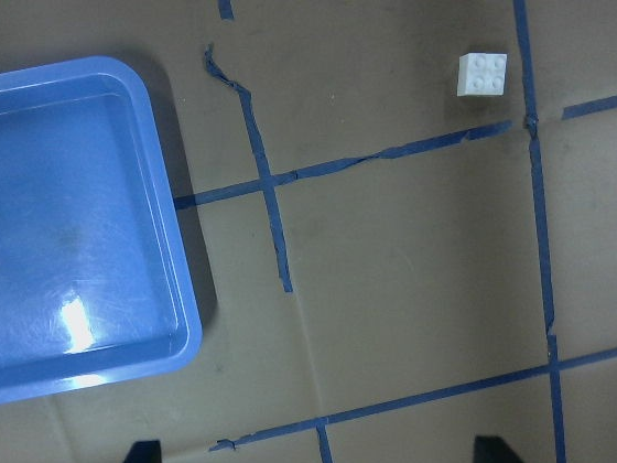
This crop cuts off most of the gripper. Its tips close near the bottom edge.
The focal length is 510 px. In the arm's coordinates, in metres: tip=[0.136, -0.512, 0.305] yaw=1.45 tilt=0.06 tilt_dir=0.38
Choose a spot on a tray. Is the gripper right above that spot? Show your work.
Tray: at (42, 232)
Spot straight below the gripper: (280, 277)
Gap right in the image: about -0.208 m
Gap up in the image: about 0.046 m
Image right, in the arm's axes = (cos(yaw), sin(yaw)) = (cos(1.45), sin(1.45)) = (0.121, 0.993)
Image up, in the arm's axes = (-sin(yaw), cos(yaw)) = (-0.993, 0.121)
Move = gap right * image right + gap up * image up = -0.208 * (0.121, 0.993) + 0.046 * (-0.993, 0.121) = (-0.071, -0.201) m
Target = tip + move = (0.136, -0.512) + (-0.071, -0.201) = (0.065, -0.713) m
Distance to move = sqrt((-0.071)^2 + (-0.201)^2) = 0.213 m
Lined up (within 0.02 m)? 0.213 >= 0.02, so no
